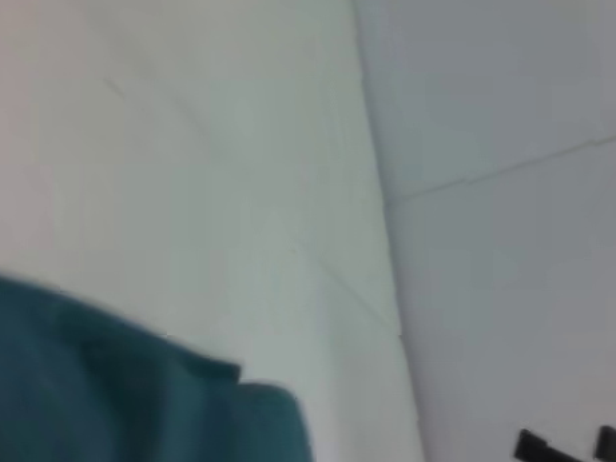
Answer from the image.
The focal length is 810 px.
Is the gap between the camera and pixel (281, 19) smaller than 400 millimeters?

no

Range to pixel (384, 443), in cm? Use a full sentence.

The range from the camera to pixel (384, 443) is 74.1 centimeters.

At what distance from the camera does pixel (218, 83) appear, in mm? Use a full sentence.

The estimated depth of pixel (218, 83) from the camera is 564 millimeters.

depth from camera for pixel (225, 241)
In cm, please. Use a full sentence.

The z-distance from the camera to pixel (225, 241) is 50.1 centimeters.

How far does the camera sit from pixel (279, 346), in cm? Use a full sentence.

The distance from the camera to pixel (279, 346) is 54.6 centimeters.

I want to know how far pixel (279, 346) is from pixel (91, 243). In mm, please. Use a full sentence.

The estimated distance from pixel (91, 243) to pixel (279, 346) is 217 millimeters.

